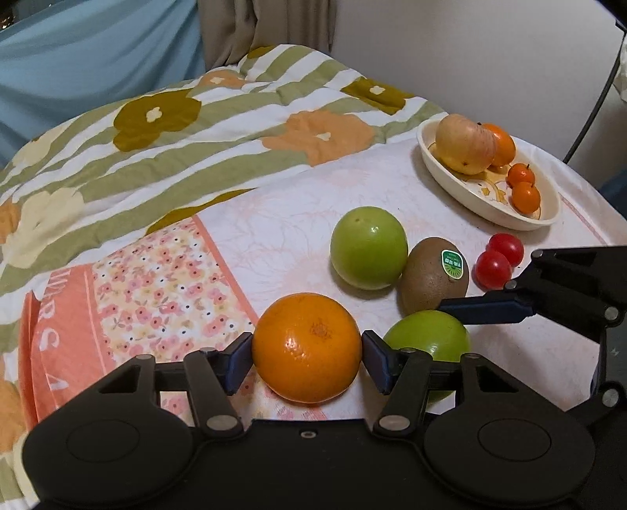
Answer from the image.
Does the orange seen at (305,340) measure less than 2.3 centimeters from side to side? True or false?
false

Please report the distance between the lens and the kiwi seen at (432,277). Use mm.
169 millimeters, roughly.

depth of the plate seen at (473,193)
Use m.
0.223 meters from the camera.

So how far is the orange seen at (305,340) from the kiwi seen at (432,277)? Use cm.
About 8.9 centimeters, straight-line.

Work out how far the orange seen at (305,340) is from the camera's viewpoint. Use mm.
Roughly 135 millimeters.

